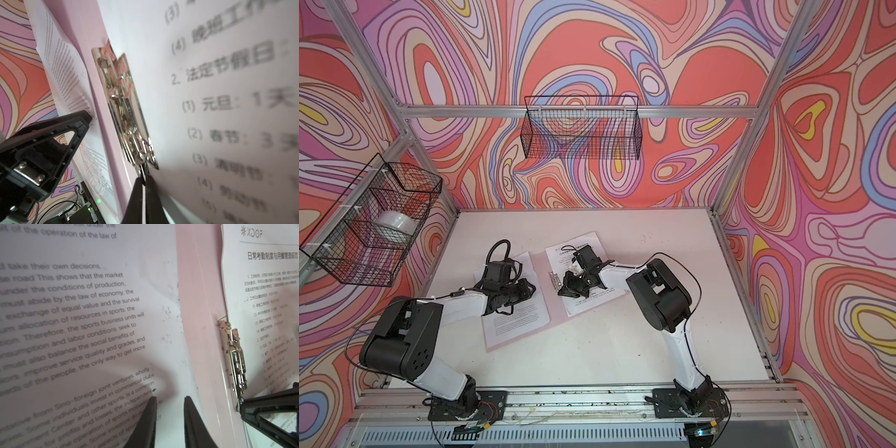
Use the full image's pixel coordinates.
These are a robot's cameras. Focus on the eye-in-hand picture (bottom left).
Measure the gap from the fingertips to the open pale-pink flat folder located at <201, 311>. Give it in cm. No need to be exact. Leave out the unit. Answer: 8
